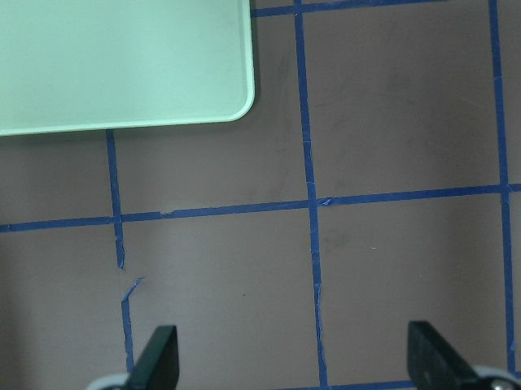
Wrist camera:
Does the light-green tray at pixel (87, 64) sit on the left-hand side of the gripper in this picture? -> Yes
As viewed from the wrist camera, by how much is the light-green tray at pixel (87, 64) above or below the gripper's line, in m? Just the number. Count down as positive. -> -0.187
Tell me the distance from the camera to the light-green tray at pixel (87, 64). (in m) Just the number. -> 0.462
